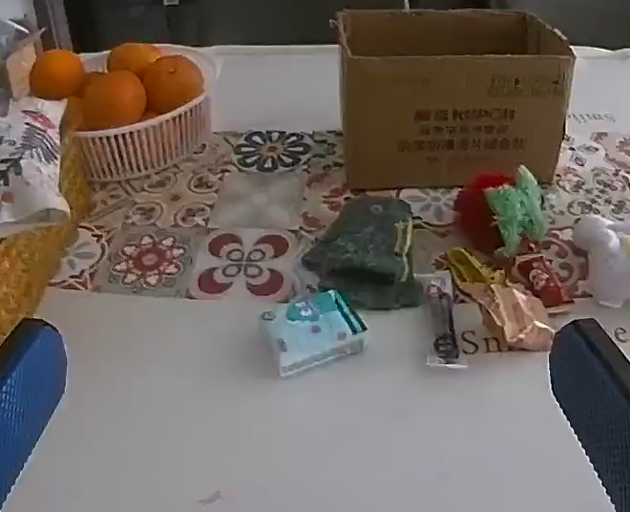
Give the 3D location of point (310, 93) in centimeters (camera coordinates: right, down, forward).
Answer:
(-0.6, -22.6, 79.7)

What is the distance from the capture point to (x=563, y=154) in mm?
655

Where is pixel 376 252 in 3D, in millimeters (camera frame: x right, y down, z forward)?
(51, -2, 489)

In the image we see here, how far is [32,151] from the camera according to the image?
0.434 m

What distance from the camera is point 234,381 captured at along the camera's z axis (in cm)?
44.0

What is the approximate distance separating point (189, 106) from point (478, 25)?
0.347m

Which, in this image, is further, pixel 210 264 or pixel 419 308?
pixel 210 264

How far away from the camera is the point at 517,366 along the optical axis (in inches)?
17.16

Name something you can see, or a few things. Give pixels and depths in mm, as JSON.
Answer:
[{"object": "green cloth", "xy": [363, 248], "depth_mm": 494}, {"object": "table", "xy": [410, 482], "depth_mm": 370}, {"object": "red-green plush", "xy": [506, 210], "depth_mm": 495}, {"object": "open box", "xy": [453, 100], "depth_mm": 542}]

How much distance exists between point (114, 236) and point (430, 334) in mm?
326

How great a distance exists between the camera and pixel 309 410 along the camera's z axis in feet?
1.373

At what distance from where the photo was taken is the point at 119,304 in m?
0.504

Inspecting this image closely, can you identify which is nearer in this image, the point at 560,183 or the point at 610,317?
the point at 610,317

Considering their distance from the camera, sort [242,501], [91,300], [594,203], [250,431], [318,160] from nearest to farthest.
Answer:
1. [242,501]
2. [250,431]
3. [91,300]
4. [594,203]
5. [318,160]

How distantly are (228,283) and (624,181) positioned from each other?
45.3 cm

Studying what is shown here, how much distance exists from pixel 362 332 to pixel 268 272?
0.127 meters

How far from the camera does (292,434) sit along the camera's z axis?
0.403 m

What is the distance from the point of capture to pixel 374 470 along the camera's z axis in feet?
1.245
